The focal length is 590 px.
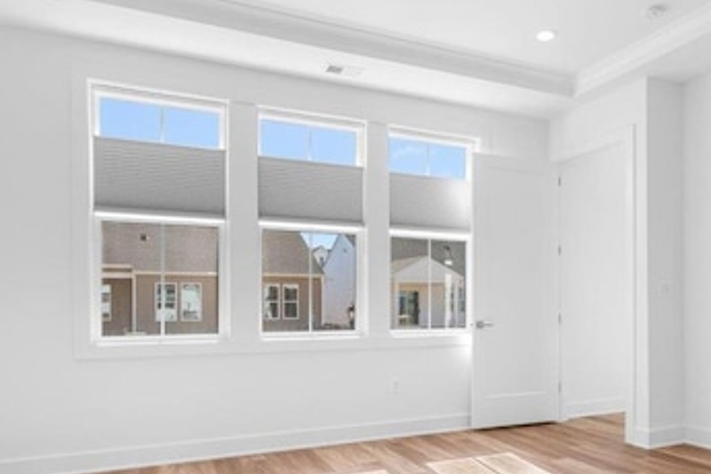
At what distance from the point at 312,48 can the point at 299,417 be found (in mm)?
2817

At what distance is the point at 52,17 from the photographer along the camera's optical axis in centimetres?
431

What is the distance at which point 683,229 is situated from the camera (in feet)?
15.1

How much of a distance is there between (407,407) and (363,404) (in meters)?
0.40

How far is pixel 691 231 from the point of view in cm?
453

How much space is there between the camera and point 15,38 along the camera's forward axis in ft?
14.8

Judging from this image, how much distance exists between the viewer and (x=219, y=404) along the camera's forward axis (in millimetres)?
4602

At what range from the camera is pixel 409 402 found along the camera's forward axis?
509 centimetres

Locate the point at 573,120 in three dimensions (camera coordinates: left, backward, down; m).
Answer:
(-2.10, -5.49, -1.10)

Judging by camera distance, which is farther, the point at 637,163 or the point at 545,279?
the point at 545,279

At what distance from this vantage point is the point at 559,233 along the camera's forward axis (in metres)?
5.60

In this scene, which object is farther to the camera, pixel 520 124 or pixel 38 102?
pixel 520 124

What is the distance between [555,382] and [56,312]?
13.7ft

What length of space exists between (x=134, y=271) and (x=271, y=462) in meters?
1.73

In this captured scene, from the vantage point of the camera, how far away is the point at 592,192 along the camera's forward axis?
5.97m

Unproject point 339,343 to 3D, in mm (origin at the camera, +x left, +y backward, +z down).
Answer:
(113, -4929, 900)

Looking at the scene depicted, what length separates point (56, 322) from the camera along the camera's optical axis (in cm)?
436

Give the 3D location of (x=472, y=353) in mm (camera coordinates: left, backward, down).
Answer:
(-1092, -5232, 1077)

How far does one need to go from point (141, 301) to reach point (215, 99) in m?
1.64

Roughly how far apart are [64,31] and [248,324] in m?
2.33

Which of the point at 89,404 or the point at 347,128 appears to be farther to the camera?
the point at 347,128
